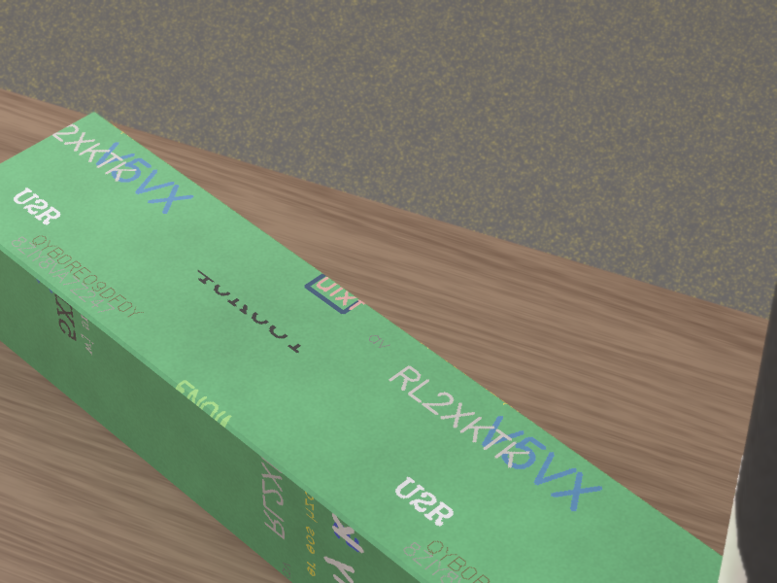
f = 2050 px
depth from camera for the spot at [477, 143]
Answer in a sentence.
The depth of the spot at [477, 143] is 1.85 metres.
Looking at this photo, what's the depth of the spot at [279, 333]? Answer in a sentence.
In this image, the depth of the spot at [279, 333] is roughly 0.46 metres.
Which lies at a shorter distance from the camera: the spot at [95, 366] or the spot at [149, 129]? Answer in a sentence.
For the spot at [95, 366] versus the spot at [149, 129], closer to the camera is the spot at [95, 366].
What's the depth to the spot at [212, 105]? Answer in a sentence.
Measured from the camera, the spot at [212, 105] is 1.89 metres away.
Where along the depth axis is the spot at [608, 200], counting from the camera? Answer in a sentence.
In this image, the depth of the spot at [608, 200] is roughly 1.80 metres.
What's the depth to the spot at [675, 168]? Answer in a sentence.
The spot at [675, 168] sits 1.83 metres from the camera.
